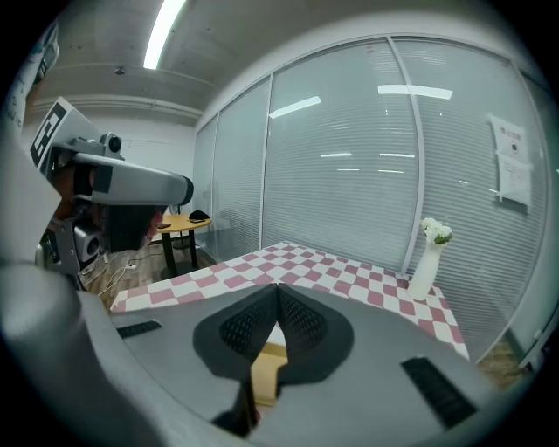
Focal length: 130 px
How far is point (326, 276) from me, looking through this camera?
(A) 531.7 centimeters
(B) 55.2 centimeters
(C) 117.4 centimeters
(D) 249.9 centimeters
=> B
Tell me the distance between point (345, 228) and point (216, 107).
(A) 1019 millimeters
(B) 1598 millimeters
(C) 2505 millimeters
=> C
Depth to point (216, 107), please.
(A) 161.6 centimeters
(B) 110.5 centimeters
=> A
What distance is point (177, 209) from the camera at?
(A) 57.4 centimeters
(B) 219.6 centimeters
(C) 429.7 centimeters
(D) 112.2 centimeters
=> B
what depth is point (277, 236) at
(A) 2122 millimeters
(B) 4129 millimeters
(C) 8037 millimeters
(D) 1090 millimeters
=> D
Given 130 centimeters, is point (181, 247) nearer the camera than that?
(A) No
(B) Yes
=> A
